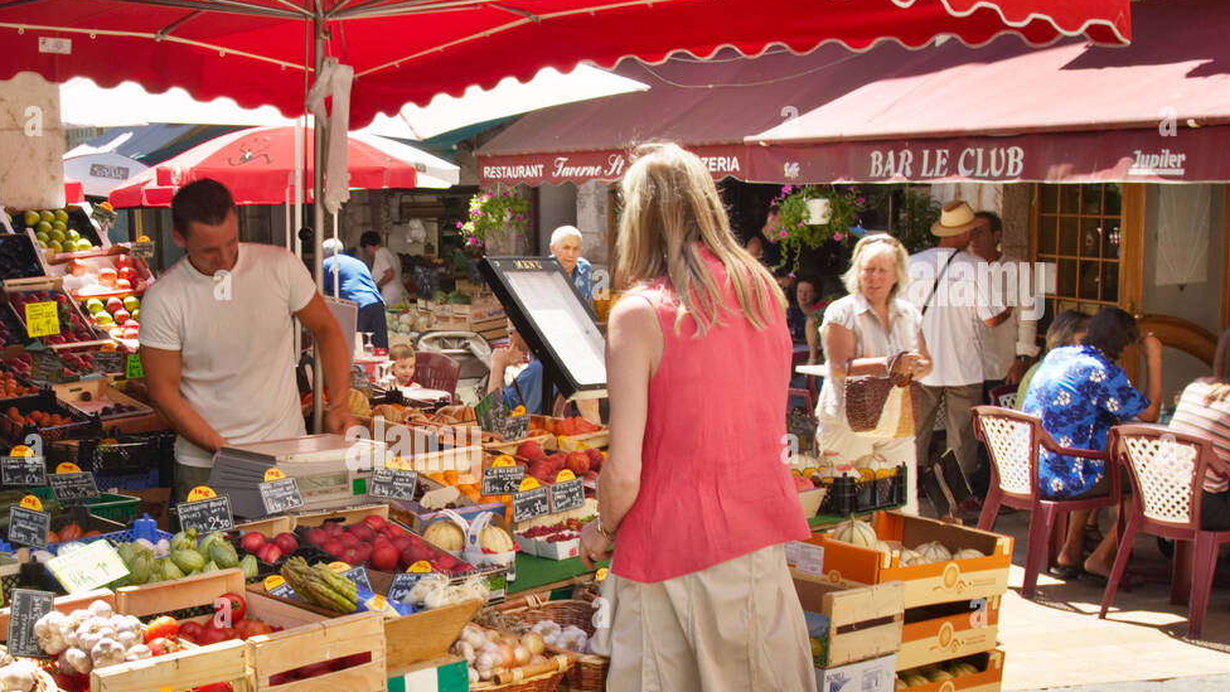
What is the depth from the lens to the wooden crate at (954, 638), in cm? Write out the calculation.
Edge pixels: (901, 640), (998, 626)
True span across the line of sight ≈ 31.5 cm
Apparent span = √((998 - 901)² + (640 - 626)²) = 98 px
Focal length ≈ 1570 px
Depth = focal length × true span / apparent span = 1570 × 31.5 / 98 = 504.6 cm
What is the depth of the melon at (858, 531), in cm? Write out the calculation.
Edge pixels: (829, 532), (880, 546)
True span across the line of sight ≈ 17.7 cm
Apparent span = √((880 - 829)² + (546 - 532)²) = 53 px
Depth = focal length × true span / apparent span = 1570 × 17.7 / 53 = 524.3 cm
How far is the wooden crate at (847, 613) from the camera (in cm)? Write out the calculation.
Edge pixels: (798, 598), (903, 598)
True span across the line of sight ≈ 31.4 cm
Apparent span = 903 - 798 = 105 px
Depth = focal length × true span / apparent span = 1570 × 31.4 / 105 = 469.5 cm
